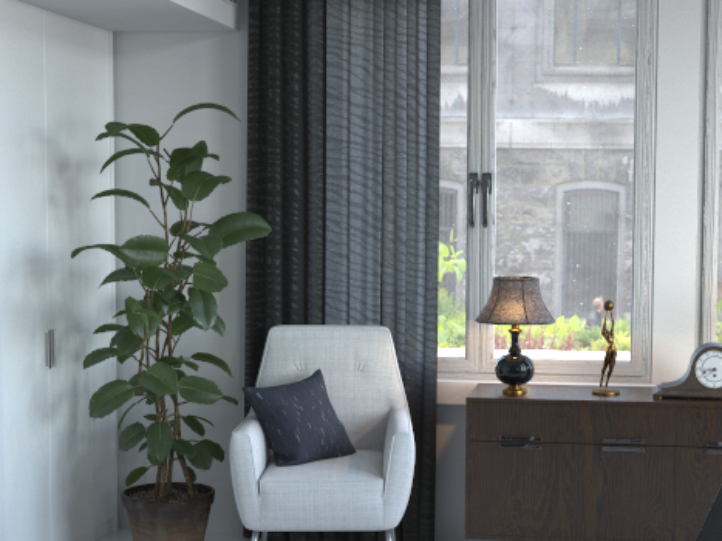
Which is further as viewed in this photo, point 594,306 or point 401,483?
point 594,306

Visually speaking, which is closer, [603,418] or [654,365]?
[603,418]

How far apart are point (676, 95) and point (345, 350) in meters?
1.50

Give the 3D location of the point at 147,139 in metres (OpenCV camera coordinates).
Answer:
(-0.69, -0.43, 4.57)

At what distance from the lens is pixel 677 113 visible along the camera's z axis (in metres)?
4.86

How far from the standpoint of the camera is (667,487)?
4447mm

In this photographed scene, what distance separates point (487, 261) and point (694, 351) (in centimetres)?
85

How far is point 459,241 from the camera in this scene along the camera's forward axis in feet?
16.6

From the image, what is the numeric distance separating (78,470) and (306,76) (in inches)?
64.4

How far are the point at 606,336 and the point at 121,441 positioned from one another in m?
1.69

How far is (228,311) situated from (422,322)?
77 cm

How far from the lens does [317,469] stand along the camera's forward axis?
175 inches

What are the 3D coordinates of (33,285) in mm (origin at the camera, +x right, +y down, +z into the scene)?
(-1070, 50, 4604)

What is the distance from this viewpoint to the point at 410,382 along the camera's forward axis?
16.3 ft

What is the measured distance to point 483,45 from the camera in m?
4.98

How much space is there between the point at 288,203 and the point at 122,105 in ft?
2.51

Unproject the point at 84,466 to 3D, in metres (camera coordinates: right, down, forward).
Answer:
(-0.99, 0.71, 5.03)

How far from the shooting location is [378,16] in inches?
194

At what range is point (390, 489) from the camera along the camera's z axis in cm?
435

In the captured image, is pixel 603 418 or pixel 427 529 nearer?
pixel 603 418

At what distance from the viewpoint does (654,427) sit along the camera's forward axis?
14.6ft
